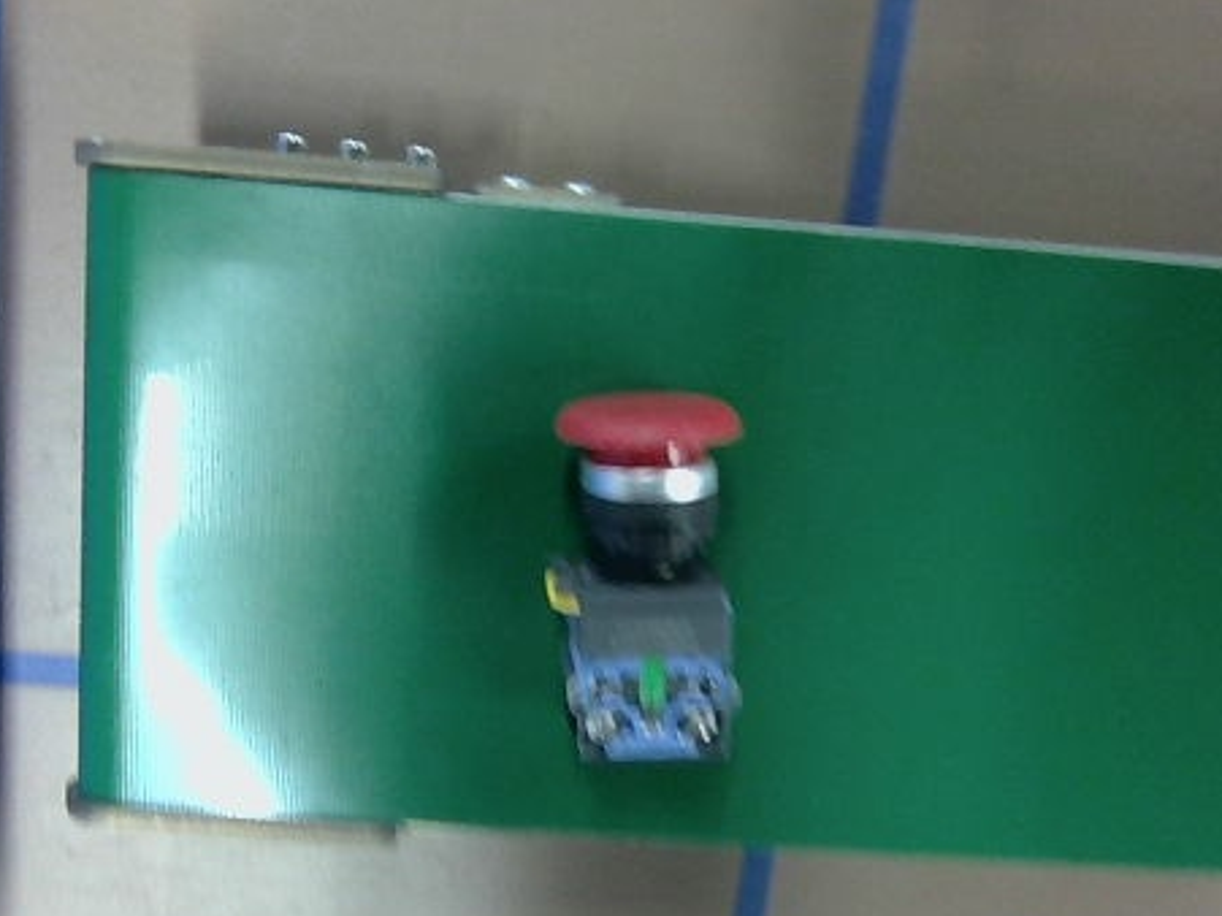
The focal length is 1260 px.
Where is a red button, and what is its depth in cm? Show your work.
Location: (662, 432)
Edge pixels: (556, 430), (741, 430)
Size in the image = 741 - 556 = 185 px
Physical size ≈ 4.2 cm
Depth = focal length × physical size / size in the image = 1260 × 4.2 / 185 = 28.6 cm
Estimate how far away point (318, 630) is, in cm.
29.7
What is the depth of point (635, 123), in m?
0.34
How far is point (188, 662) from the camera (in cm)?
29.7
